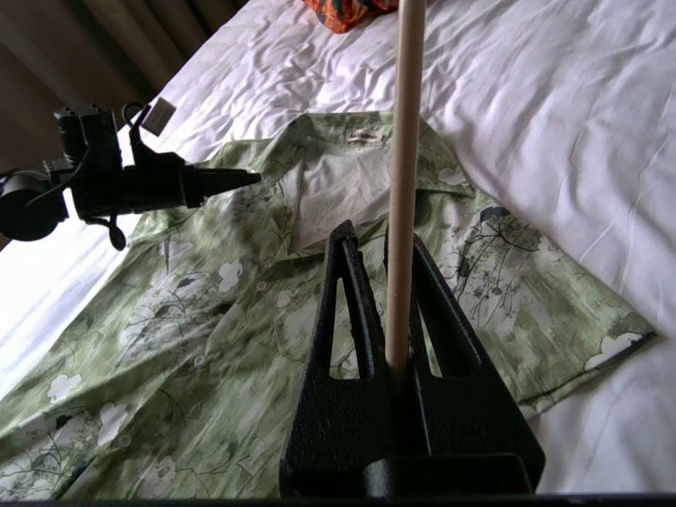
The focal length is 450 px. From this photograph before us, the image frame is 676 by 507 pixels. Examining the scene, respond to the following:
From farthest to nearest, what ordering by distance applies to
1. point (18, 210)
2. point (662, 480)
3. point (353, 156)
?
point (353, 156) → point (18, 210) → point (662, 480)

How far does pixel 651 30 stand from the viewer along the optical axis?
50.5 centimetres

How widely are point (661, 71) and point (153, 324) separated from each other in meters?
0.630

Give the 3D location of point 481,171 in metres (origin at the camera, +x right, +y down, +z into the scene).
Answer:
(0.154, -0.089, 0.486)

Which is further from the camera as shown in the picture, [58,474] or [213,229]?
[213,229]

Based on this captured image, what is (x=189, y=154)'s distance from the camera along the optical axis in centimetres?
76.9

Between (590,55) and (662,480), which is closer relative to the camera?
(662,480)

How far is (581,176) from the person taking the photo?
0.430 metres

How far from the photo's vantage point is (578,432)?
12.41 inches

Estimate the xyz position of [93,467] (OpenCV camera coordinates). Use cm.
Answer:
(-23.9, 20.9, 44.0)

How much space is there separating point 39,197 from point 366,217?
0.340 metres

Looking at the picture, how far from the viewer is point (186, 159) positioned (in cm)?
76.1

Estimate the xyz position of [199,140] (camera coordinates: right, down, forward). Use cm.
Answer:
(-23.7, -19.5, 78.1)

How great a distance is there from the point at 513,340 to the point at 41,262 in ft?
2.387

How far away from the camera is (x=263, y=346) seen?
0.459m

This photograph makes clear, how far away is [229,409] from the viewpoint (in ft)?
1.438

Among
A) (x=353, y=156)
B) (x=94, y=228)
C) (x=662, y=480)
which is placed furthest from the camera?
(x=94, y=228)

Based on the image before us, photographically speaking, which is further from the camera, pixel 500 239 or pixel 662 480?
pixel 500 239

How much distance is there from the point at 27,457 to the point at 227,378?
0.260 m

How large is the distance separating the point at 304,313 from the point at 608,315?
0.275 m

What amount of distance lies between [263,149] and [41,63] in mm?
1114

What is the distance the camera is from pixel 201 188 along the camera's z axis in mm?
520

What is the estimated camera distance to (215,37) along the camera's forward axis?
1019 millimetres
